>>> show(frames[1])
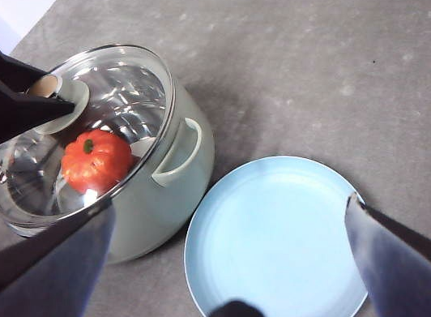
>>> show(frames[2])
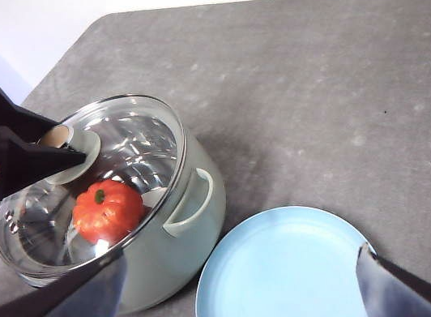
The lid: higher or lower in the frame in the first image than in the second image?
higher
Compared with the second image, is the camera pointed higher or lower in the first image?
lower
